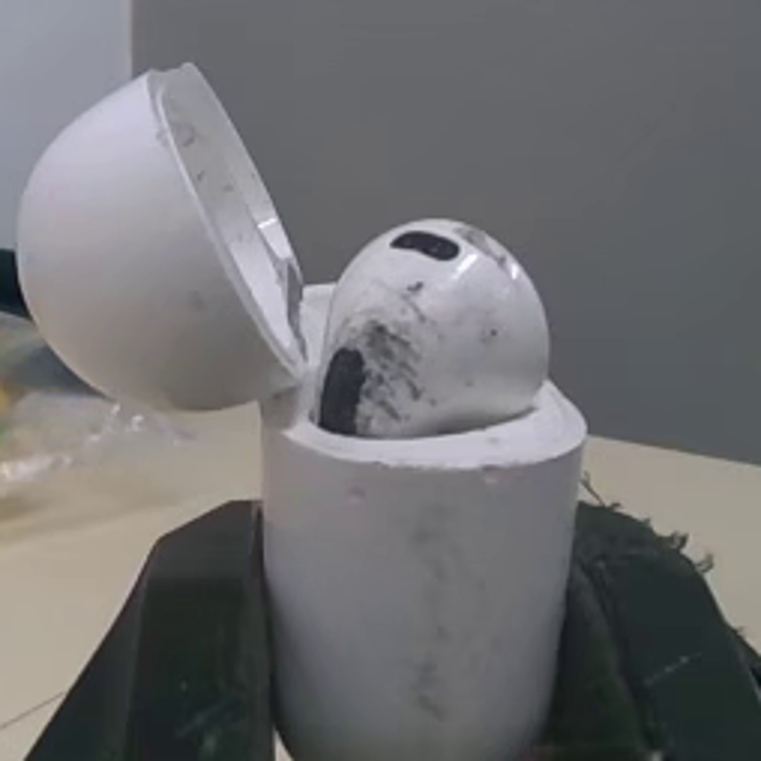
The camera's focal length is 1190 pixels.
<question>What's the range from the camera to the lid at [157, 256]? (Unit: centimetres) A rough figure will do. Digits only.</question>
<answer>7</answer>
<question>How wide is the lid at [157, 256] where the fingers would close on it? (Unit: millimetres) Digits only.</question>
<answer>17</answer>
